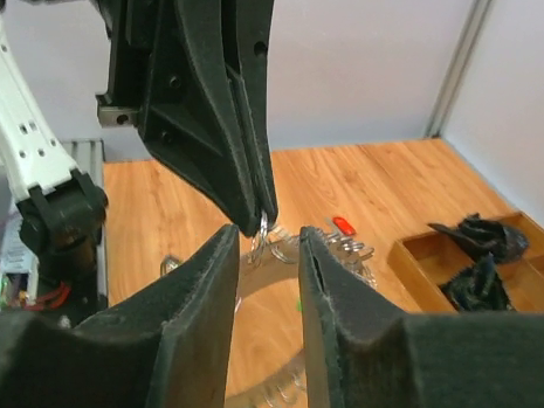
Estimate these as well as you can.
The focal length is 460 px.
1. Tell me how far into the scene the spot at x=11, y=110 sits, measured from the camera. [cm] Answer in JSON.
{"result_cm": 47.5}
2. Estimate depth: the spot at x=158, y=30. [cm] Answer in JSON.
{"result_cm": 19.5}
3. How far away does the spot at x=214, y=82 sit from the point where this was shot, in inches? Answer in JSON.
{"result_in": 7.6}
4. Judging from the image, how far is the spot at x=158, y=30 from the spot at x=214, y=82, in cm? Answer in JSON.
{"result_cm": 3.4}
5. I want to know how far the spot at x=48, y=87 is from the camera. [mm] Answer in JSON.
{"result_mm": 742}
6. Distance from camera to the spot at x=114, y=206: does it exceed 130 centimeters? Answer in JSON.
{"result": false}
